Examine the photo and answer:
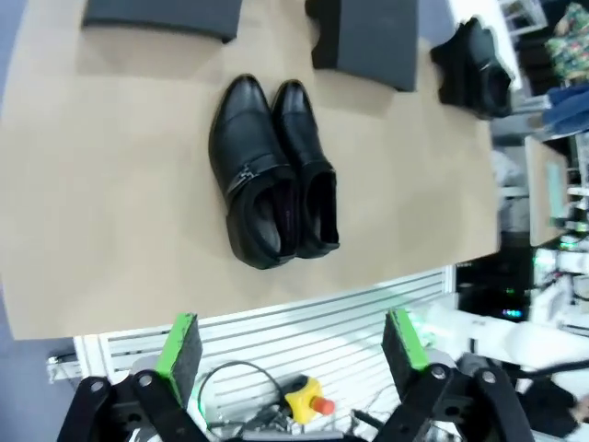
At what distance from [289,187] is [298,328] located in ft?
1.254

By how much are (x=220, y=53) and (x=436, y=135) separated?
21.40 inches

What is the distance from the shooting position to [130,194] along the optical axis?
0.389m

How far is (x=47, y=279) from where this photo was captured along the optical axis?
0.328 m

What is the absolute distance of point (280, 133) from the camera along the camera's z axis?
46.2cm

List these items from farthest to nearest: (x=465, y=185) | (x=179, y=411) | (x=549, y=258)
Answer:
(x=549, y=258)
(x=465, y=185)
(x=179, y=411)

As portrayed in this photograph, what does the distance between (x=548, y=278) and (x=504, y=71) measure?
1565 millimetres

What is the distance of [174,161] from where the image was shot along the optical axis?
0.419 metres

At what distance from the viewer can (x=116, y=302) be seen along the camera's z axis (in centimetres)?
37.6

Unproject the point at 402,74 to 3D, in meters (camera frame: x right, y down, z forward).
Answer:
(0.209, -0.293, 0.576)

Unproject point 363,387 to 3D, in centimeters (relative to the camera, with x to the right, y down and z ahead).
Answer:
(18.2, 42.1, 79.1)

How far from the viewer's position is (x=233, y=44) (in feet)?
1.513

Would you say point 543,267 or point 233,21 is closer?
point 233,21

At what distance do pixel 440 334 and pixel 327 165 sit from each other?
27.14 inches

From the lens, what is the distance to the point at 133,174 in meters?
0.390

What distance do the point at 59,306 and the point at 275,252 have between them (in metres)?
0.286

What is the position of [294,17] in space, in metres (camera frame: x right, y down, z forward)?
(0.001, -0.379, 0.524)

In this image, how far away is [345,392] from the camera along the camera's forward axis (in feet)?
2.484

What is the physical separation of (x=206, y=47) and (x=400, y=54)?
0.363 m

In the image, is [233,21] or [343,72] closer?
[233,21]

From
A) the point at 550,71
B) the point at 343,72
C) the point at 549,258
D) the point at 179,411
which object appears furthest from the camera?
the point at 550,71

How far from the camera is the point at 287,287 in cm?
51.2

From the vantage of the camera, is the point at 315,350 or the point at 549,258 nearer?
the point at 315,350
